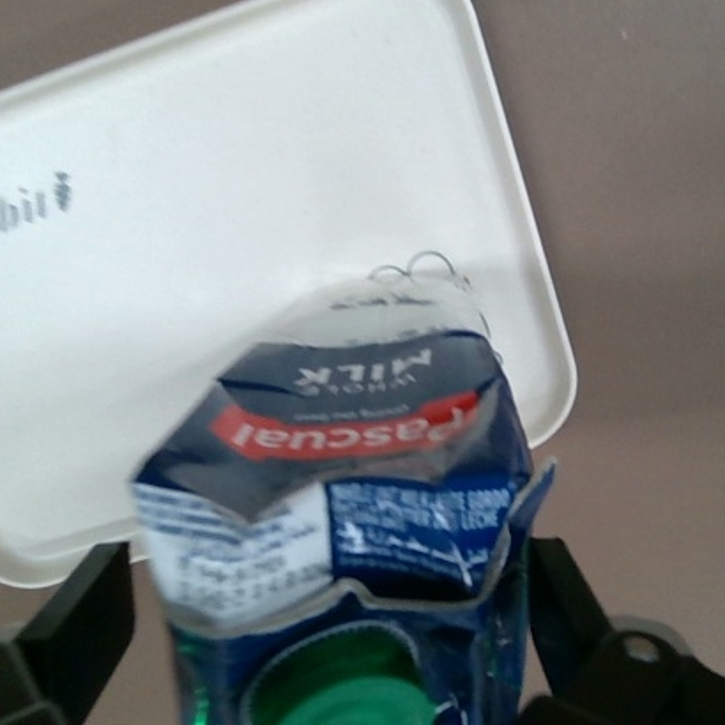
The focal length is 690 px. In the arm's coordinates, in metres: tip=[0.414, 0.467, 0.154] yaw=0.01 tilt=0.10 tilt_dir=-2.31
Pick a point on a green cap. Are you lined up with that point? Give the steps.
Green cap: pixel (349, 676)
Spot straight below the gripper: (370, 374)
Offset right in the image ≈ 0.010 m, ignoring height (the point only appears left of the landing spot because of the viewpoint)
Offset up in the image ≈ 0.011 m, ignoring height (the point only appears below the landing spot because of the viewpoint)
Image right, in the arm's axes = (cos(yaw), sin(yaw)) = (cos(0.01), sin(0.01)) = (1.000, 0.010)
Image up, in the arm's axes = (-sin(yaw), cos(yaw)) = (-0.010, 1.000)
Move = offset right × image right + offset up × image up = 0.010 × (1.000, 0.010) + 0.011 × (-0.010, 1.000) = (0.010, 0.011) m
Goal = tip + move = (0.414, 0.467) + (0.010, 0.011) = (0.424, 0.478) m
Length of the move = √(0.010² + 0.011²) = 0.015 m
Lined up (within 0.02 m)? 0.015 < 0.02, so yes
